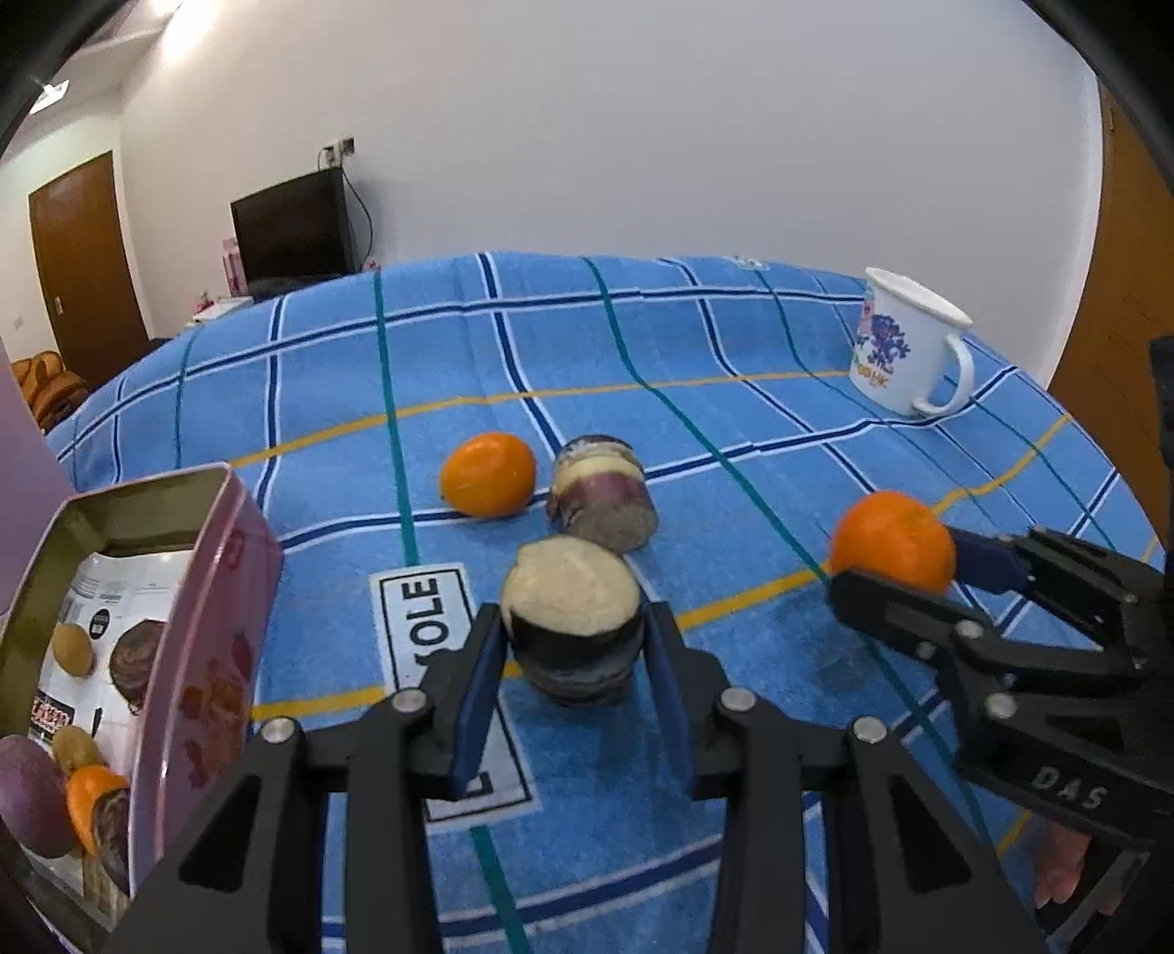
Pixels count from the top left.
(1) With only the camera's flash as light, would the loose orange located at (489, 474) receive more flash light than the cut purple-skinned chunk? Answer in JSON.
Solution: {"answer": "no"}
(2) With image rows numbered from the top starting at zero, is the row number of the loose orange located at (489, 474) smaller than that of the cut purple-skinned chunk? Answer in JSON.
Solution: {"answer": "yes"}
